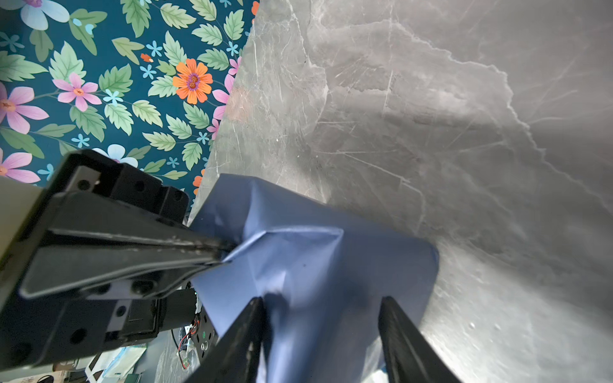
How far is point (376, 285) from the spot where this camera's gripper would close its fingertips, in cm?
2.7

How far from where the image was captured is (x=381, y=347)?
0.100 metres

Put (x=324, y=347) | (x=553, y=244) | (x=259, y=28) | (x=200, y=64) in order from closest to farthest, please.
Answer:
(x=324, y=347), (x=553, y=244), (x=259, y=28), (x=200, y=64)

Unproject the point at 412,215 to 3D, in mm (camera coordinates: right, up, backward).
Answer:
(81, -26, -192)

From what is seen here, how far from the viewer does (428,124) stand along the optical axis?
19.7cm

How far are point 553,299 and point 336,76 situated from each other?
0.289 m

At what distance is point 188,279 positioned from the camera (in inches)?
5.17

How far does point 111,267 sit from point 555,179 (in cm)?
24.8

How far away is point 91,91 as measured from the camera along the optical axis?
471mm

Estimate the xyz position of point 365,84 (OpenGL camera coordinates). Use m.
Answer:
(0.053, 0.114, -0.257)

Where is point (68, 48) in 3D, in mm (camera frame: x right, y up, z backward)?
(-513, 260, -433)

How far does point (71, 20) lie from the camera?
425mm

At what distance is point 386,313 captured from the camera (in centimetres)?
8.3

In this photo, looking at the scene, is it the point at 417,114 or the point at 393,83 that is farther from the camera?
the point at 393,83

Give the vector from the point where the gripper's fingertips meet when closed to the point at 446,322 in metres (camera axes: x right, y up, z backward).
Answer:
(0.094, -0.046, -0.066)

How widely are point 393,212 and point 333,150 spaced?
0.354ft

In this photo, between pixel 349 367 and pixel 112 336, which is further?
pixel 112 336

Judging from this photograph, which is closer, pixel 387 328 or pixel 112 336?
pixel 387 328

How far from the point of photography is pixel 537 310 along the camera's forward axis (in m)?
0.130

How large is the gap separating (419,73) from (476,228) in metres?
0.146

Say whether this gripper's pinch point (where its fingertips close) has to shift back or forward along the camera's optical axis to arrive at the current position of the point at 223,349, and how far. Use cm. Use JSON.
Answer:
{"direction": "back", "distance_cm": 2.9}

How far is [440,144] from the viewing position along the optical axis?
0.612 ft

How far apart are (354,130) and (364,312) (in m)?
0.200

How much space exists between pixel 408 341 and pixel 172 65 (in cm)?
70.7

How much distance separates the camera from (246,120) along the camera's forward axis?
466 millimetres

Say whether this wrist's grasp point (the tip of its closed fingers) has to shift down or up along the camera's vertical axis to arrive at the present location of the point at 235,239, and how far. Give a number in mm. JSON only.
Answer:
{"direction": "up", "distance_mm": 24}

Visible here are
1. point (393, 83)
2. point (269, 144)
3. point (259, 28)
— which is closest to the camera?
point (393, 83)
